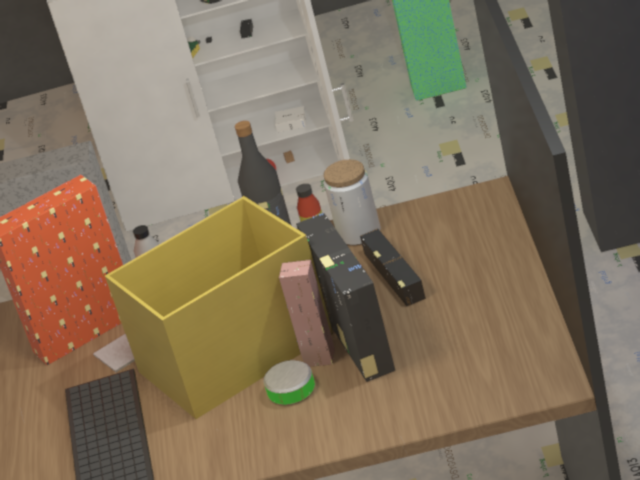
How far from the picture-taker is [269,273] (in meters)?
3.094

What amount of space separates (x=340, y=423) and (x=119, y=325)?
1.899 ft

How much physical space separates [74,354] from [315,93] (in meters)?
1.976

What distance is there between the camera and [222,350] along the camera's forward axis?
3095mm

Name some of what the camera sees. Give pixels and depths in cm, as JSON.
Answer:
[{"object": "keyboard", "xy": [108, 429], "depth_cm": 312.1}, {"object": "tile", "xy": [116, 354], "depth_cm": 331.8}]

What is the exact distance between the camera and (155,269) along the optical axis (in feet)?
10.485

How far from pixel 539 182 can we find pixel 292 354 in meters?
0.559

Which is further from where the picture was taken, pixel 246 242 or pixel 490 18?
pixel 246 242

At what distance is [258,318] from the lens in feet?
10.225

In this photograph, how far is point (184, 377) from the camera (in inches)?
120.79

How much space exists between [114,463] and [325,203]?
6.738ft

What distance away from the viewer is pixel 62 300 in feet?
10.859

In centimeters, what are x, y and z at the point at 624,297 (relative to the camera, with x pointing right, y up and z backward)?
(73.9, -14.0, -436.8)

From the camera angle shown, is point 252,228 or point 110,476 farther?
point 252,228

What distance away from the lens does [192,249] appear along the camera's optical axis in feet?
10.590

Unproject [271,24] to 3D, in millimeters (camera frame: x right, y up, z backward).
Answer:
(-134, 596, -4977)

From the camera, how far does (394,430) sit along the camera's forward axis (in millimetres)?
2978
